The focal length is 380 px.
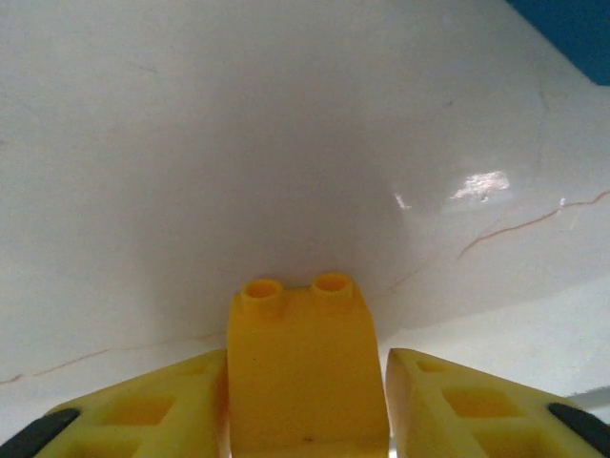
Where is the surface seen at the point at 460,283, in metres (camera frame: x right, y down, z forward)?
(0.042, 0.015, 0.100)

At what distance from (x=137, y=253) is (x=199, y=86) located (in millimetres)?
41

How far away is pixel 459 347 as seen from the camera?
10.9 centimetres

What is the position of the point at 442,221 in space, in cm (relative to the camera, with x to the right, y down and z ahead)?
(3.4, -0.2, 9.2)

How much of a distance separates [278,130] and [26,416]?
0.10 m

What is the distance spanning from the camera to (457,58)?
77 mm

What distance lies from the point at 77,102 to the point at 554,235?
0.378ft

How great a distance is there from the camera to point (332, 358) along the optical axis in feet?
0.26

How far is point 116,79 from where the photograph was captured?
72mm

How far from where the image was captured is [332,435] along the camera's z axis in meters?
0.07

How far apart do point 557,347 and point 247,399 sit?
0.10m

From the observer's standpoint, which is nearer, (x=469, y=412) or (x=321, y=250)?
(x=469, y=412)

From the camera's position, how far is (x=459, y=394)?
7.0cm

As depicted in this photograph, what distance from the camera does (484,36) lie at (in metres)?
0.08

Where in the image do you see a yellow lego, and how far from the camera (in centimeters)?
(302, 344), 7.9 centimeters

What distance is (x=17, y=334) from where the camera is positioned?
3.64 inches

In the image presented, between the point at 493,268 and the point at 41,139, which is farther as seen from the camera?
the point at 493,268
